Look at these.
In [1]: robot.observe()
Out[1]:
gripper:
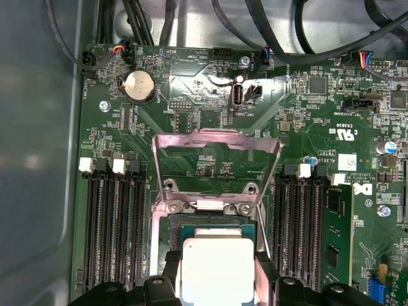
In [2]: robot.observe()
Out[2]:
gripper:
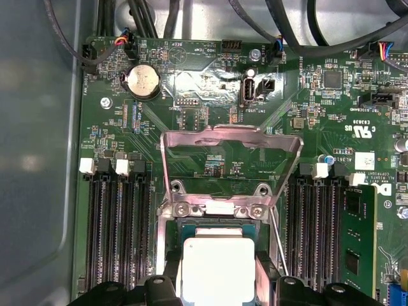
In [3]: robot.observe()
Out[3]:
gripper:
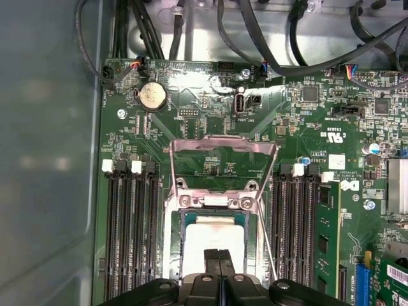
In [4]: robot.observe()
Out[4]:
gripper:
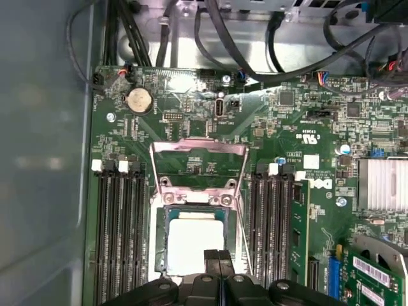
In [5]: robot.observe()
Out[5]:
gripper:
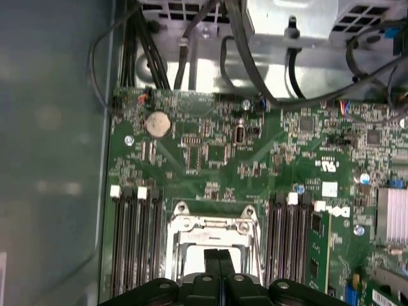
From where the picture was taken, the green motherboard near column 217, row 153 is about 209 mm away.
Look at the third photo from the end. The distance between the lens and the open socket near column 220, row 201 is 188 mm.
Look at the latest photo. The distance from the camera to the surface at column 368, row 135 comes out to 211 mm.
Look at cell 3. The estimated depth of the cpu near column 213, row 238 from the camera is 184 mm.
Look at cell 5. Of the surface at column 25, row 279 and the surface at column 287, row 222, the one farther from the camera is the surface at column 287, row 222.
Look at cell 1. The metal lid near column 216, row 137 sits 172 mm from the camera.
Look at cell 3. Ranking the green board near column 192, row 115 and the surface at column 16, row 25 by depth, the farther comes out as the green board near column 192, row 115.
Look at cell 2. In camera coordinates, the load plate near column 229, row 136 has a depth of 160 mm.
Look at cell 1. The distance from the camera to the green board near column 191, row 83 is 174 mm.
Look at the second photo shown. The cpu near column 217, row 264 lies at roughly 148 mm from the camera.
